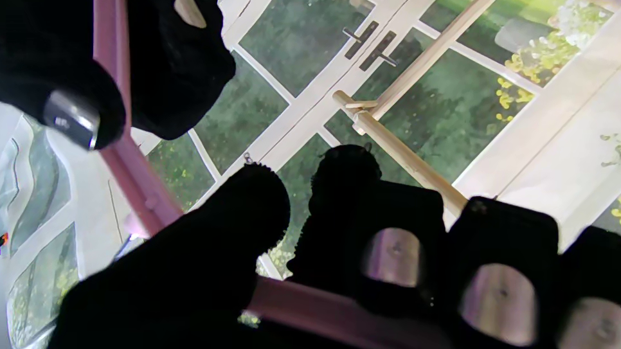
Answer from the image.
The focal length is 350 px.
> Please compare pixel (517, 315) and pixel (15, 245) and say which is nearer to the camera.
pixel (517, 315)
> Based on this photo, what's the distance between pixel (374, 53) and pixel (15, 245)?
approximately 848 mm
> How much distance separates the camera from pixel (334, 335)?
approximately 68 mm
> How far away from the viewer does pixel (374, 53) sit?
approximately 523 mm
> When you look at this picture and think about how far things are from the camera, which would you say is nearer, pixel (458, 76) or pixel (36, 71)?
pixel (36, 71)
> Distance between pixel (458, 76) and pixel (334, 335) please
approximately 458 mm
